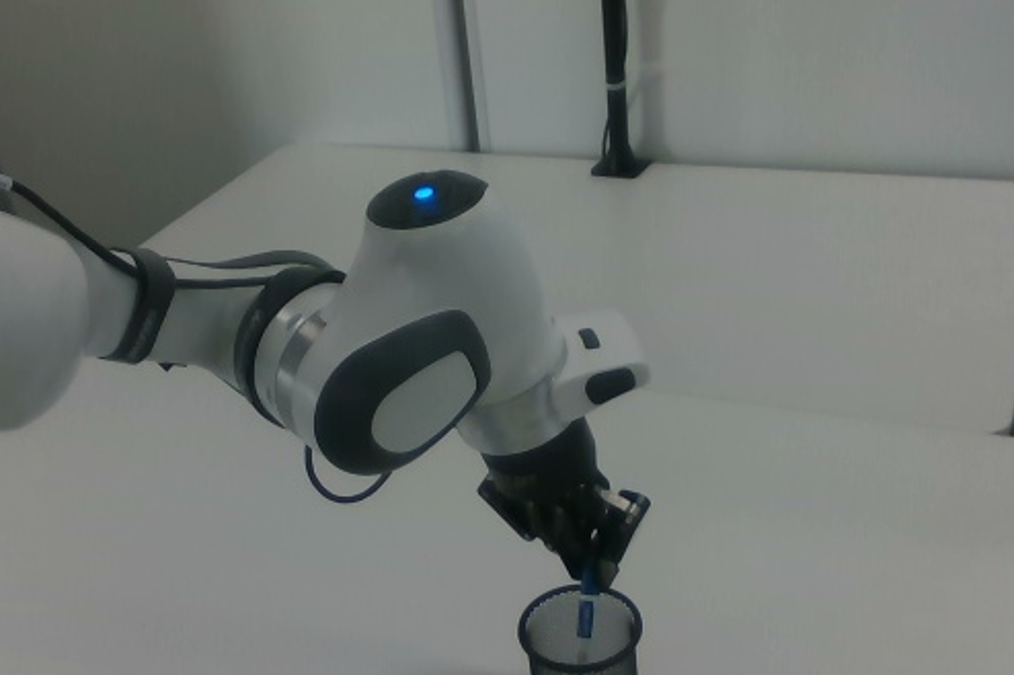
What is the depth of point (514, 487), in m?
0.825
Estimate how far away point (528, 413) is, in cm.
76.7
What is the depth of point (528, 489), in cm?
82.1
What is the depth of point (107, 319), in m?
0.690
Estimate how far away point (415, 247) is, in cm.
68.2
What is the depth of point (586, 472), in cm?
82.8
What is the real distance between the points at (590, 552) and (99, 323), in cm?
38.7
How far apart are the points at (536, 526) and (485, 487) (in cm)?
4.8
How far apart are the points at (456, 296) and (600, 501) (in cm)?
21.2
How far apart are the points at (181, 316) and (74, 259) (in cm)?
14.7
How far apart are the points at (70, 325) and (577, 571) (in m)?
0.484
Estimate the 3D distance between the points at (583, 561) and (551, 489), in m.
0.141
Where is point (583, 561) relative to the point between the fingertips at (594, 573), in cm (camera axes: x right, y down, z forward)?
-0.7, -0.9, 0.5
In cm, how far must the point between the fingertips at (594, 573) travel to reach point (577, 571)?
1.2
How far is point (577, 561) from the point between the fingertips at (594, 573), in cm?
1.6
